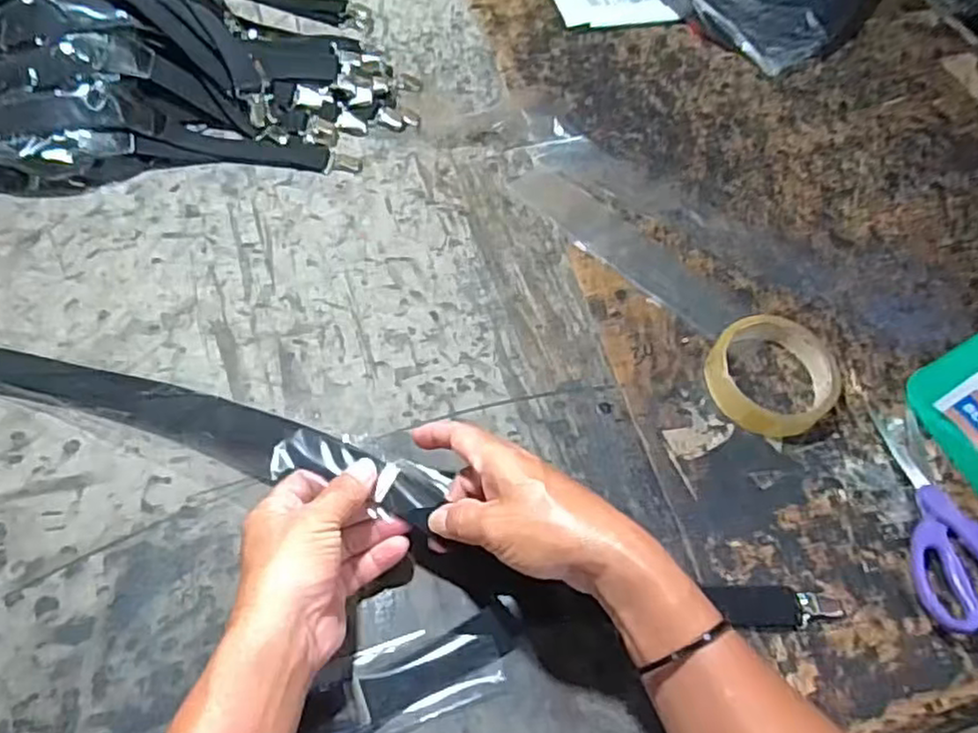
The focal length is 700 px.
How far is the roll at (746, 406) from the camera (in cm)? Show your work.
Edge pixels: (703, 377), (842, 378)
True size ≈ 10.6 cm
Size in pixels = √((842 - 703)² + (378 - 377)²) = 139 px
Distance from the camera = focal length · true size / size in pixels = 700 · 10.6 / 139 = 53.4 cm
